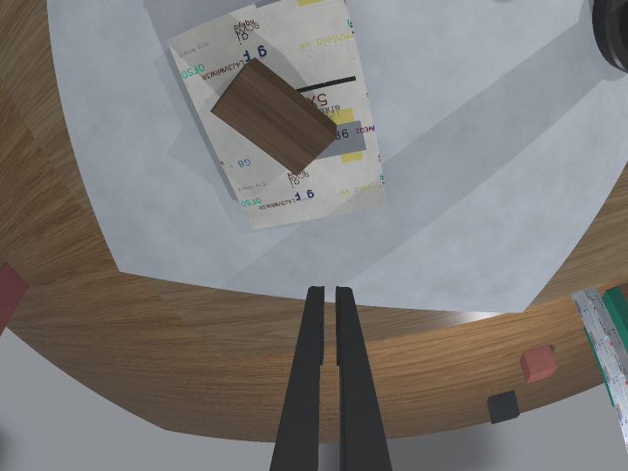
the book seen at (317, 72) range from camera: 19.9 cm.
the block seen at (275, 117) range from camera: 19.5 cm.
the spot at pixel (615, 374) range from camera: 66.7 cm.
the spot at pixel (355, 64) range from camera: 19.3 cm.
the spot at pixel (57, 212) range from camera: 115.9 cm.
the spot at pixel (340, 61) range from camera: 19.2 cm.
